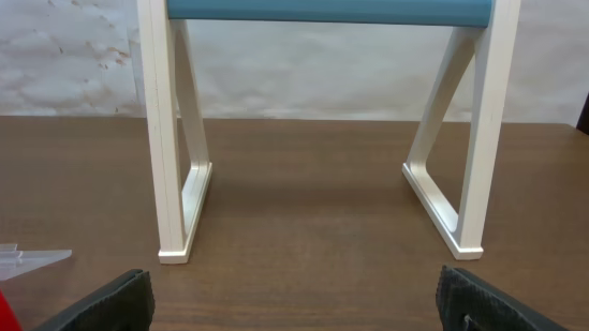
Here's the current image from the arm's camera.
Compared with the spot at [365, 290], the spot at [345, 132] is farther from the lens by 28 cm.
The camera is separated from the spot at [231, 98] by 61 cm.
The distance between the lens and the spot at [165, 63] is 28 cm.
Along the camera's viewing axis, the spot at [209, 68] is 59 cm out.
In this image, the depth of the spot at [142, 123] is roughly 60 cm.
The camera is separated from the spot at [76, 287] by 31 cm.
